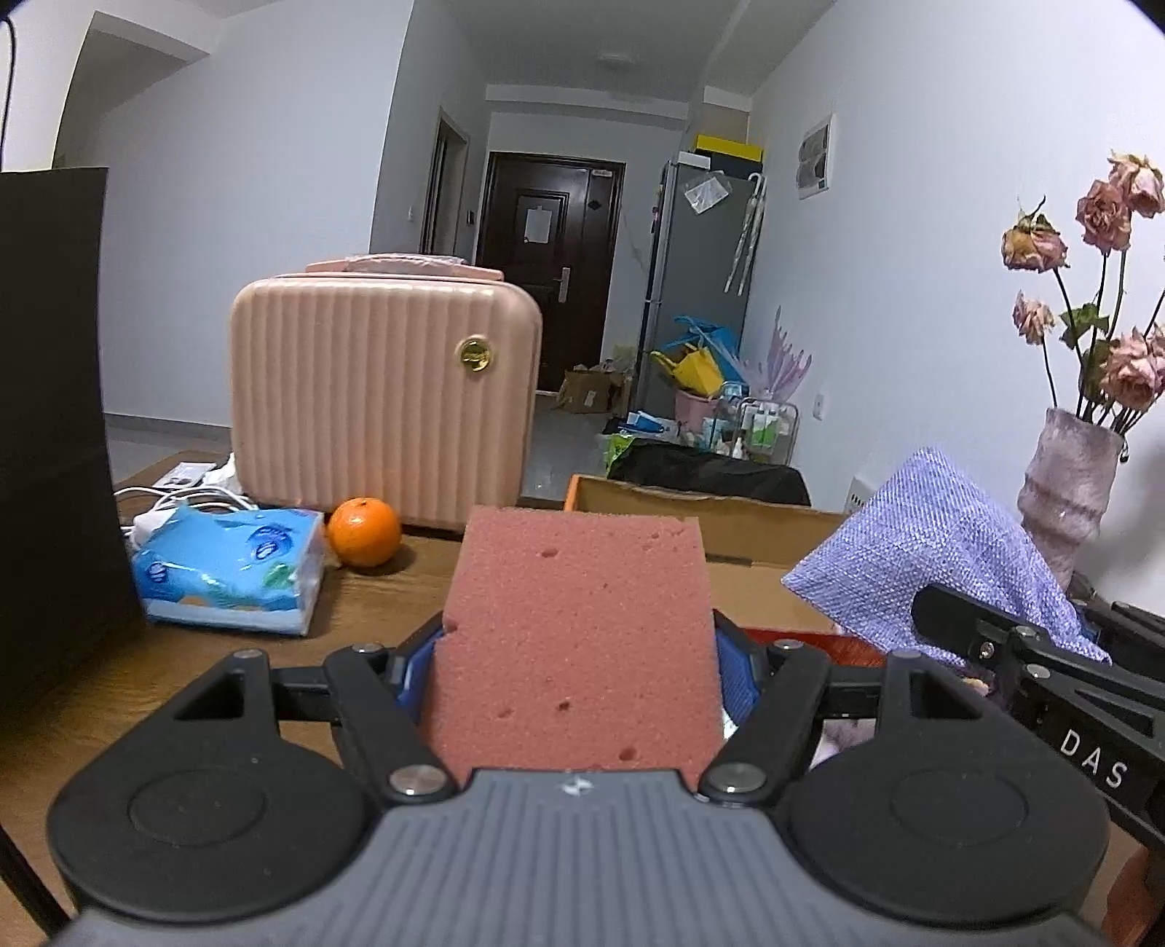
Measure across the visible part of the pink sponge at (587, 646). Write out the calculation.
True size ≈ 6.7 cm
Opposite edges: (434, 643), (716, 649)
Size in pixels = √((716 − 434)² + (649 − 643)²) = 282 px
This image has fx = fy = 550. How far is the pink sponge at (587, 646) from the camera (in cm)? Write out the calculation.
Depth = focal length × true size / size in pixels = 550 × 6.7 / 282 = 13.1 cm
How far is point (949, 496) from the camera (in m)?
0.178
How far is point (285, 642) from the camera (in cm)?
33.2
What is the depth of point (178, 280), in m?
2.358
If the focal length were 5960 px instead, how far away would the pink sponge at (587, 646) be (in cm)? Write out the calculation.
Depth = focal length × true size / size in pixels = 5960 × 6.7 / 282 = 141.6 cm
